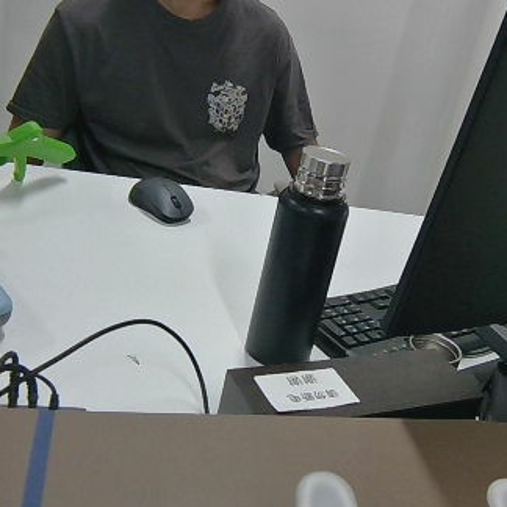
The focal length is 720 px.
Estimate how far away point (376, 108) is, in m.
2.504
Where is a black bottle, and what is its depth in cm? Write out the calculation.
Location: (312, 212)
Edge pixels: (268, 249), (333, 265)
Apparent span = √((333 - 268)² + (265 - 249)²) = 67 px
Physical span ≈ 6.6 cm
Depth = focal length × physical span / apparent span = 720 × 6.6 / 67 = 70.9 cm
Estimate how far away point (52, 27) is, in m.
1.243
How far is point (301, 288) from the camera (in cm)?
70.7
